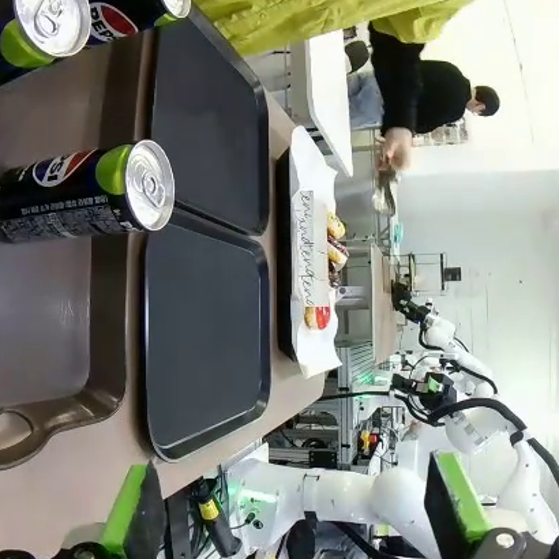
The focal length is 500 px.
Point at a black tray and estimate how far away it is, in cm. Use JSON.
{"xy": [203, 355], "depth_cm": 57.7}
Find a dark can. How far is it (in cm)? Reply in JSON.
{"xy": [131, 4], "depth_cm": 26.4}
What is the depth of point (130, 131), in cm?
39.5
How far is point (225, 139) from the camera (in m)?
0.65
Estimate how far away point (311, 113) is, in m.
1.24
